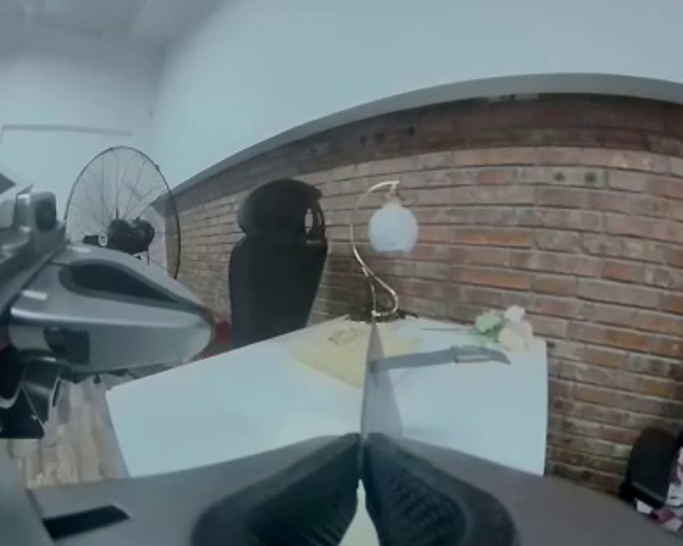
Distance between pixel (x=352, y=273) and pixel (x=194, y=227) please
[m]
1.56 m

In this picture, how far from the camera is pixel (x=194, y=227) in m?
1.96 m

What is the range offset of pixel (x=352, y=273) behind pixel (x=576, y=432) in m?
0.50 m

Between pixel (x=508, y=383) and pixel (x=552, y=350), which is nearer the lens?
pixel (x=508, y=383)

